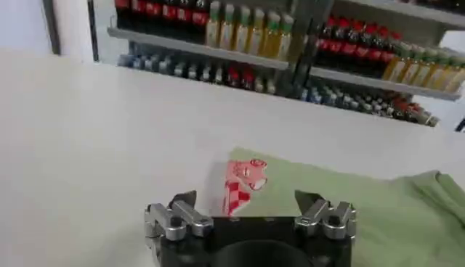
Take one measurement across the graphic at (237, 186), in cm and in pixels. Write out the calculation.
Actual size: about 4.4 cm
Endpoints: (224, 186), (261, 187)
Size in pixels = sqrt((261 - 224)^2 + (187 - 186)^2) = 37 px
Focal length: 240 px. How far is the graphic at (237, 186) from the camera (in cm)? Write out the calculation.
Distance = focal length * actual size / size in pixels = 240 * 4.4 / 37 = 28.5 cm
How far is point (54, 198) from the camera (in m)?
0.220
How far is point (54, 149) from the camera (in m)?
0.274
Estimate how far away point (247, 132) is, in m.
0.396
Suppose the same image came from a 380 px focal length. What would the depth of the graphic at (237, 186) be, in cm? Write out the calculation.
Distance = focal length * actual size / size in pixels = 380 * 4.4 / 37 = 45.2 cm
